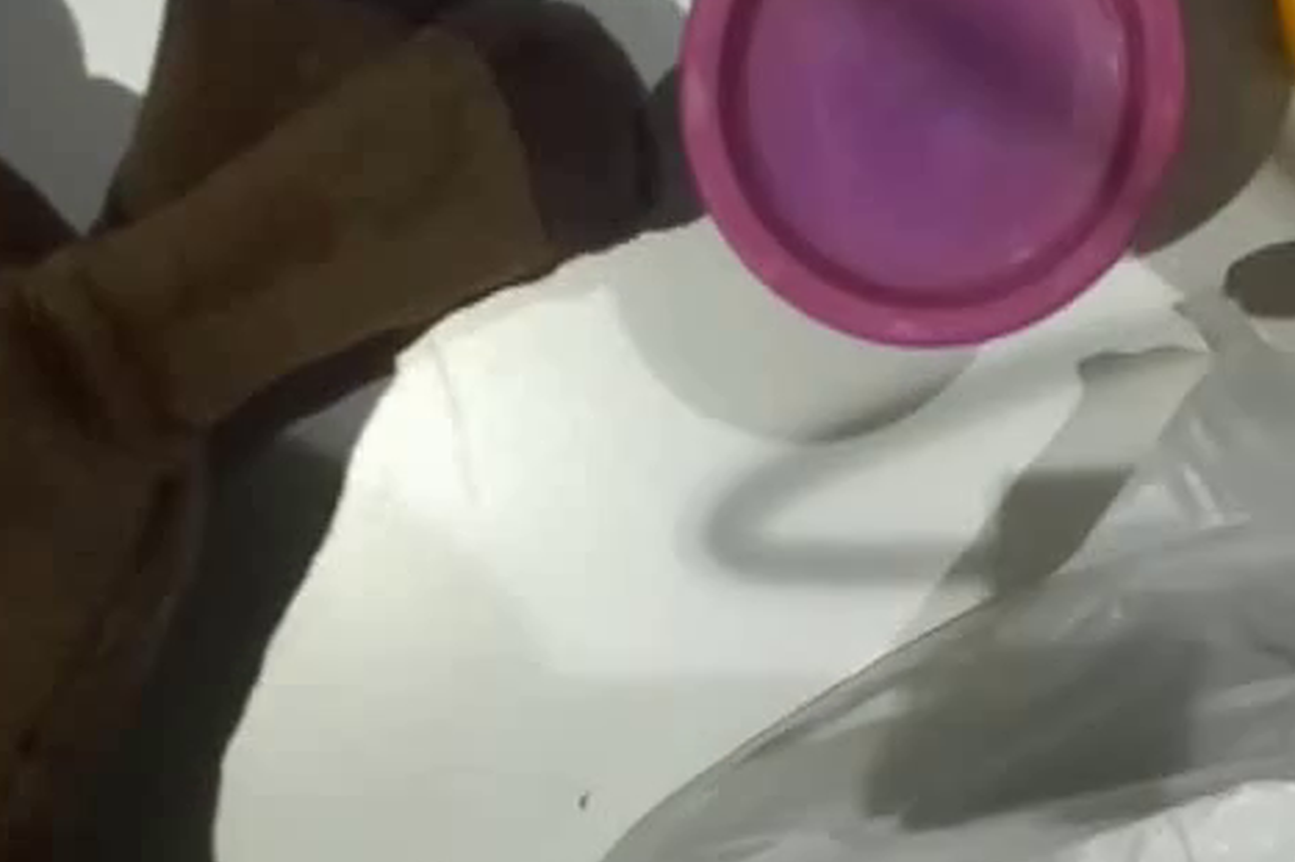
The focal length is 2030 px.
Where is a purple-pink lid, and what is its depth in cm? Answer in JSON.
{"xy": [935, 51], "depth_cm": 20.2}
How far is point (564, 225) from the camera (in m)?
0.23
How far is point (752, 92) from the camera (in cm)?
20.3
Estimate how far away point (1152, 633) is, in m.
0.22
